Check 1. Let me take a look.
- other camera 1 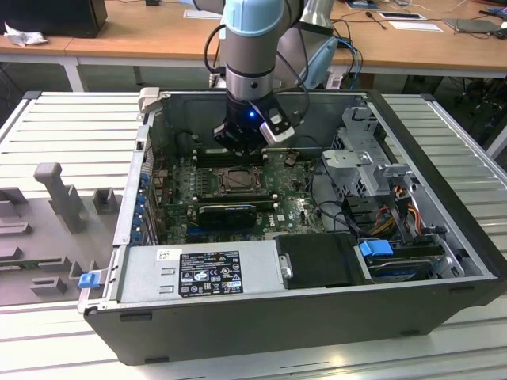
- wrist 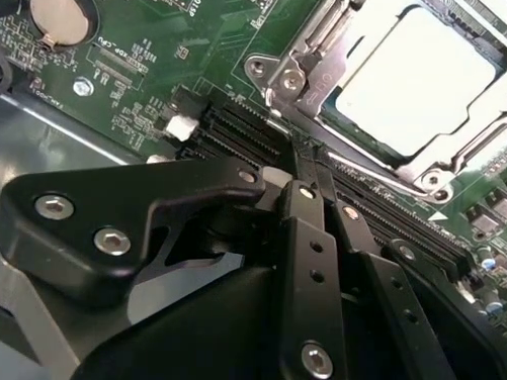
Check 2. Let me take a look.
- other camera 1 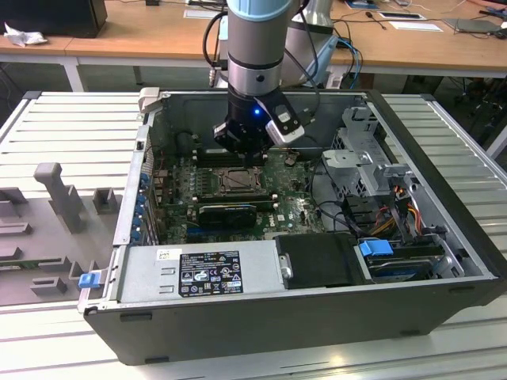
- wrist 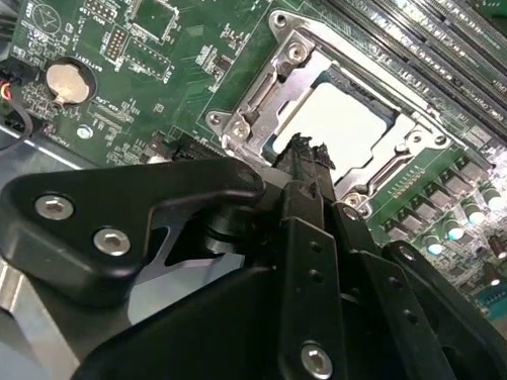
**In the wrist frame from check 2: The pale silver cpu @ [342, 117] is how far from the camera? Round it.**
Around 18 cm

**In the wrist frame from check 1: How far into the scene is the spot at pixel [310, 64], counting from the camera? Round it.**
Around 14 cm

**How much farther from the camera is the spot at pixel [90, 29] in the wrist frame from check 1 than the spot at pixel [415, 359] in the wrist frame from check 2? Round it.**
7 cm

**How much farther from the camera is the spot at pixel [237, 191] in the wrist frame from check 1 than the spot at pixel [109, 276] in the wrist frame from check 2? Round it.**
4 cm

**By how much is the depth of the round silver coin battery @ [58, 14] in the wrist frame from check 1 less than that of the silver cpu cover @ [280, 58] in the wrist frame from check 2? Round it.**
3 cm

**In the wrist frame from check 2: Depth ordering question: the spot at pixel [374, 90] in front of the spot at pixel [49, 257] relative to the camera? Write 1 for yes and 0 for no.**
0

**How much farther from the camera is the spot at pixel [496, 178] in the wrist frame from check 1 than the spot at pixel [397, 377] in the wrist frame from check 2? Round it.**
9 cm

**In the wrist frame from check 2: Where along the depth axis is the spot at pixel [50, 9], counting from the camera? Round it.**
Around 18 cm

